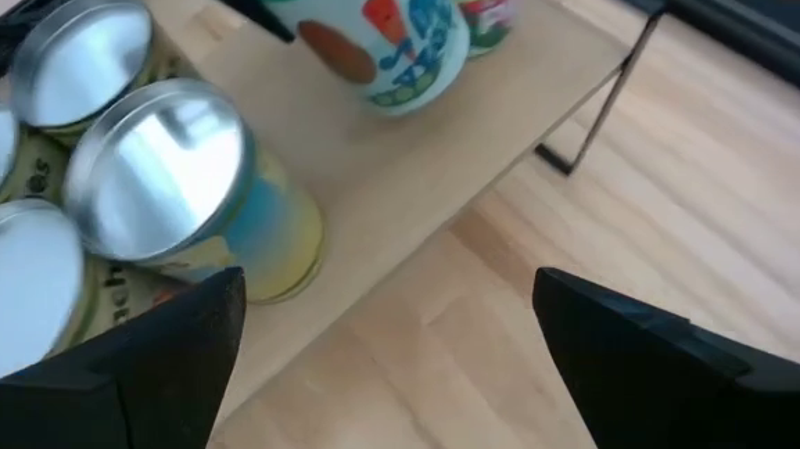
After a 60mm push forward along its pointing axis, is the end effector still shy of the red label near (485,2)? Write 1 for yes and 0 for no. 1
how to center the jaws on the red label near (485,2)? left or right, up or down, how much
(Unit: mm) Slide 53mm right and 72mm up.
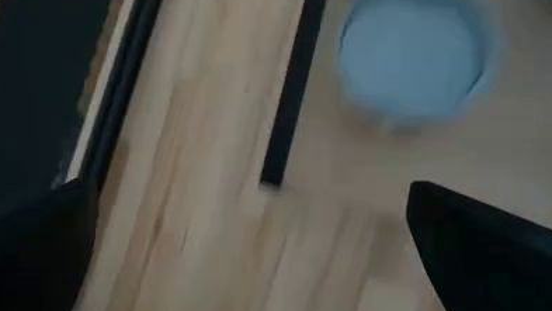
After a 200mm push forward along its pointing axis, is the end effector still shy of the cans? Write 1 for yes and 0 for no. 0
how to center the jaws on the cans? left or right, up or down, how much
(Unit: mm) Slide 72mm right and 18mm up.
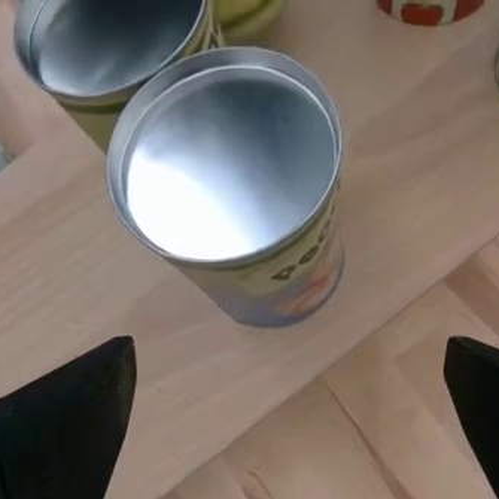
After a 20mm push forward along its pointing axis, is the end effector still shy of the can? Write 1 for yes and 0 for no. 1
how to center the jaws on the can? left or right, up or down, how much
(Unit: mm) Slide 18mm left and 32mm up.
